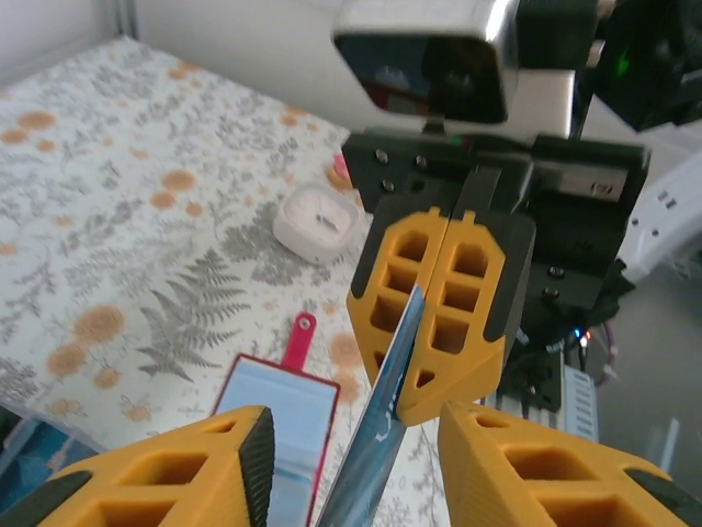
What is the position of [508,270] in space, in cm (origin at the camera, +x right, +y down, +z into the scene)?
(4.8, 0.2, 12.7)

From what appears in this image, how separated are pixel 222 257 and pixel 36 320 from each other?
0.594ft

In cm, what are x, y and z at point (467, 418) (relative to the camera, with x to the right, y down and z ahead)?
(2.3, 2.9, 8.1)

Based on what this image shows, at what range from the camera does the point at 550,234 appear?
158mm

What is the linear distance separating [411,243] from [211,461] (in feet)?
0.318

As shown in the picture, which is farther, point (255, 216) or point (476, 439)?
point (255, 216)

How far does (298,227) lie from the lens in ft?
1.584

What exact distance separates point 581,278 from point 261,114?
612 millimetres

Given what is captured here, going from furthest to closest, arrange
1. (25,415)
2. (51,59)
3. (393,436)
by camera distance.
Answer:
1. (51,59)
2. (25,415)
3. (393,436)

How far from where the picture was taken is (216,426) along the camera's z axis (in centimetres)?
8.1

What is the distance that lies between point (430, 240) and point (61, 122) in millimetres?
609

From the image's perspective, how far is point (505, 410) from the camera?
44.6 cm

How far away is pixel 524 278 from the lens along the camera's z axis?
0.426 feet

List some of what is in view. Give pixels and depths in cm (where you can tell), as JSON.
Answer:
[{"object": "card holder", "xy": [275, 422]}, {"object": "credit card", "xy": [386, 434], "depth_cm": 12.6}]

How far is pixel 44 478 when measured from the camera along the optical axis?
289 mm

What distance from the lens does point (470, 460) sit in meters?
0.071

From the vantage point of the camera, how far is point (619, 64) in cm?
20.5

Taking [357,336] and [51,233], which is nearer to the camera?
[357,336]
